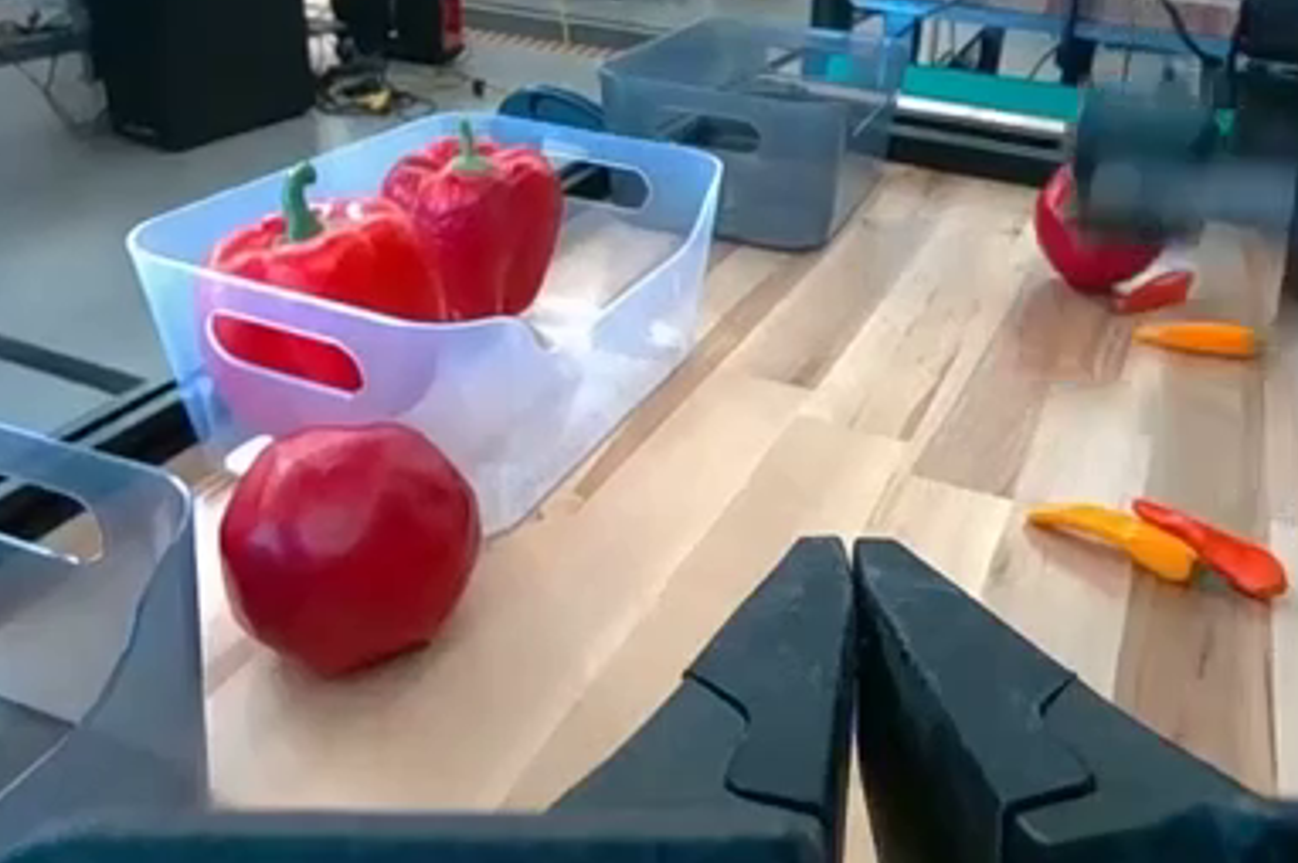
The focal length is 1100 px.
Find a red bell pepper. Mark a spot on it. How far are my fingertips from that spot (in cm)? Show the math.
Where the fingertips would meet: pixel (860, 595), depth ≈ 11.0 cm
Red bell pepper: pixel (1085, 263), depth ≈ 54.7 cm
Forward = object depth - fingertip depth = 54.7 - 11.0 = 43.7 cm
Right of the fingertips ≈ 15.3 cm
Down from the fingertips ≈ -8.9 cm
Total distance = √(forward² + right² + down²) = √(43.7² + 15.3² + (-8.9)²) = 47.1 cm
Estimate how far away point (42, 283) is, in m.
2.535
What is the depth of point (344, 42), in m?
4.263
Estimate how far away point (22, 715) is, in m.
0.275
